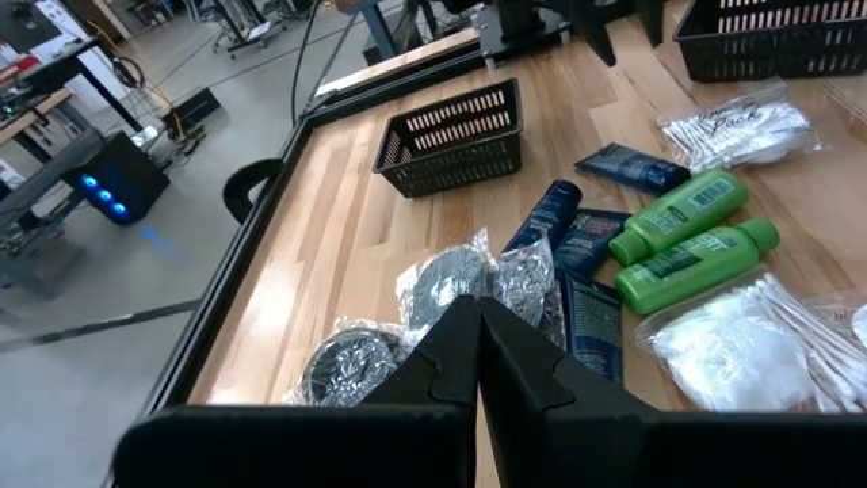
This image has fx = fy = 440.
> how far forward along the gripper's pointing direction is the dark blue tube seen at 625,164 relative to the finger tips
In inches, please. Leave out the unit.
10.7
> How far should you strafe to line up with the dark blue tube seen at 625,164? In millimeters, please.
147 right
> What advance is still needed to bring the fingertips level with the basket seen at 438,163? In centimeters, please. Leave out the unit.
33.9
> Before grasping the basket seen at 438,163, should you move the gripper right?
no
